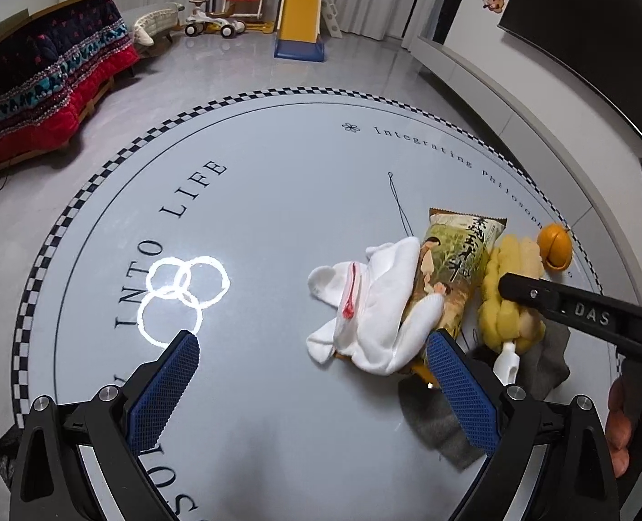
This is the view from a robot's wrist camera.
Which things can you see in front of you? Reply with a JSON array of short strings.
["round mat or tabletop with printed lettering", "white fabric item with a red mark", "green and brown snack-style packet", "yellow fluffy item with a white handle", "dark grey cloth", "small orange round object", "yellow and blue slide", "ride-on toy with wheels", "red and navy patterned cover", "dark screen on the wall", "black gripper jaws with blue pads"]
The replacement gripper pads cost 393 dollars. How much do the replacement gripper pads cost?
The replacement gripper pads cost 393 dollars.
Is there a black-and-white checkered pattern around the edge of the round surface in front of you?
Yes, a black-and-white checkered band runs around its edge.
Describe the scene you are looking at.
Your gripper's blue-padded jaws are open over a pale round surface with printed lettering, where a white fabric item, a colourful packet, a yellow fluffy item and a dark grey cloth are piled together. Behind it is a shiny floor with children's play equipment and a red patterned cover. A dark screen hangs on the wall at the right.
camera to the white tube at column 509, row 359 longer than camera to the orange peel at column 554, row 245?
no
